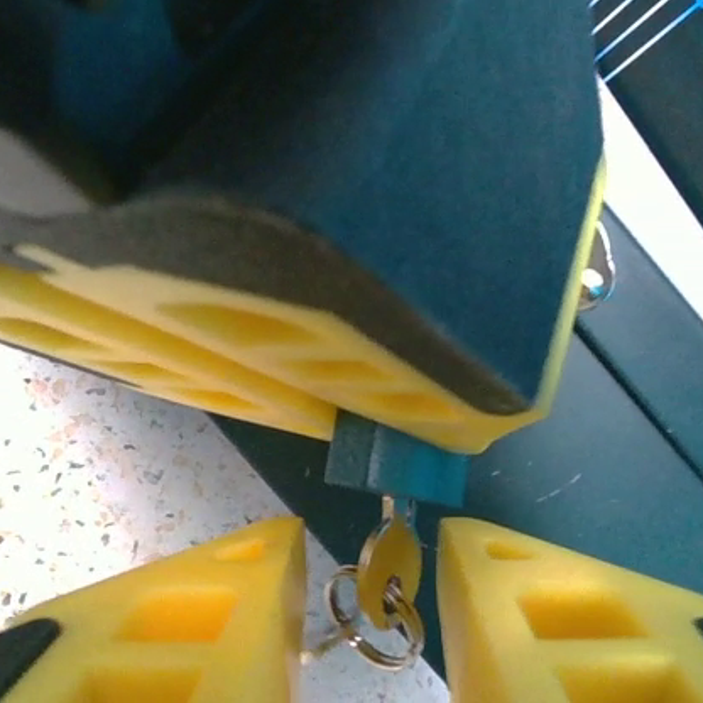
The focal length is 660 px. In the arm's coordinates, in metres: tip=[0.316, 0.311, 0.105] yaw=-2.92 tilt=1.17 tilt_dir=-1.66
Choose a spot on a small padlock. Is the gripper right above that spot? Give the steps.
Small padlock: at (392, 468)
Where the gripper would land: (372, 549)
Gap right in the picture ≈ -0.010 m (measured parallel to the ground, though from here the point appears right of the landing spot)
Gap up in the picture ≈ 0.004 m
Picture right, in the arm's axes = (cos(yaw), sin(yaw)) = (cos(-2.92), sin(-2.92)) = (-0.976, -0.220)
Picture up, in the arm's axes = (-sin(yaw), cos(yaw)) = (0.220, -0.976)
Move = gap right · picture right + gap up · picture up = -0.010 · (-0.976, -0.220) + 0.004 · (0.220, -0.976) = (0.011, -0.002) m
Target = tip + move = (0.316, 0.311) + (0.011, -0.002) = (0.327, 0.309) m
Distance to move = √(0.011² + (-0.002)²) = 0.011 m
Lined up (within 0.02 m)? 0.011 < 0.02, so yes
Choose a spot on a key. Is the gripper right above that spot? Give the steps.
Key: at (391, 565)
Where the gripper would land: (372, 549)
Gap right in the picture ≈ -0.001 m
Gap up in the picture ≈ -0.003 m
Picture right, in the arm's axes = (cos(yaw), sin(yaw)) = (cos(-2.92), sin(-2.92)) = (-0.976, -0.220)
Picture up, in the arm's axes = (-sin(yaw), cos(yaw)) = (0.220, -0.976)
Move = gap right · picture right + gap up · picture up = -0.001 · (-0.976, -0.220) + (-0.003) · (0.220, -0.976) = (0.000, 0.003) m
Target = tip + move = (0.316, 0.311) + (0.000, 0.003) = (0.316, 0.314) m
Distance to move = √(0.000² + 0.003²) = 0.003 m
Lined up (within 0.02 m)? 0.003 < 0.02, so yes
